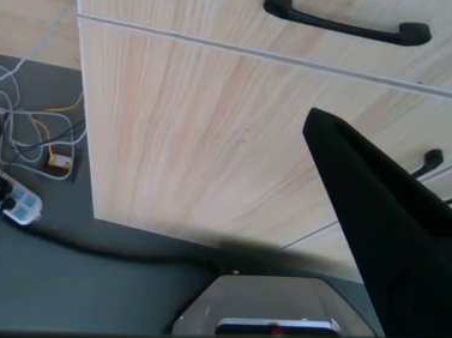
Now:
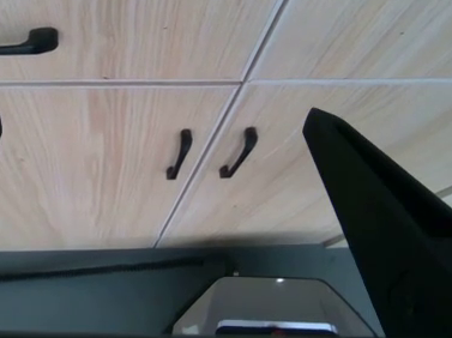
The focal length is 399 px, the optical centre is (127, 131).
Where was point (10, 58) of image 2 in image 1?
[352, 44]
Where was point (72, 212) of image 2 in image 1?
[227, 202]
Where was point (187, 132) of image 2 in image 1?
[438, 152]
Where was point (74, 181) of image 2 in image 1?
[268, 173]
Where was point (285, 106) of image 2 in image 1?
out of view
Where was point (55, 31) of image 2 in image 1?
[429, 29]
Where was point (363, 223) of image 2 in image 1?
on the gripper
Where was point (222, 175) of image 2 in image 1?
hidden
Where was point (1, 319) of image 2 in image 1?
[102, 286]
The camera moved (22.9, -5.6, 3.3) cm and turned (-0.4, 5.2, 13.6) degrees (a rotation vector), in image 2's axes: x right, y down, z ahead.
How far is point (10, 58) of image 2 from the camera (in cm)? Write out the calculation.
Same point in image 1: (352, 44)
Lens distortion: small
Without the rotation = (352, 44) rotated by (0.4, -5.2, -13.6) degrees = (282, 1)
Shift in x = 282 - 10 = 272 px
Pixels from centre = 282 - 127 = 155 px
Depth = (focal length × move right - pixels from centre × move ahead) / shift = (399 × 22.9 - 155 × 3.3) / 272 = (9137.1 - 511.5) / 272 = 8625.6 / 272 = 31.7 cm
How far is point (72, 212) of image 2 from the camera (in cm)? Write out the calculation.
Same point in image 1: (227, 202)
Lens distortion: small
Without the rotation = (227, 202) rotated by (0.4, -5.2, -13.6) degrees = (203, 177)
Shift in x = 203 - 72 = 131 px
Pixels from centre = 203 - 127 = 76 px
Depth = (focal length × move right - pixels from centre × move ahead) / shift = (399 × 22.9 - 76 × 3.3) / 131 = (9137.1 - 250.8) / 131 = 8886.3 / 131 = 67.8 cm
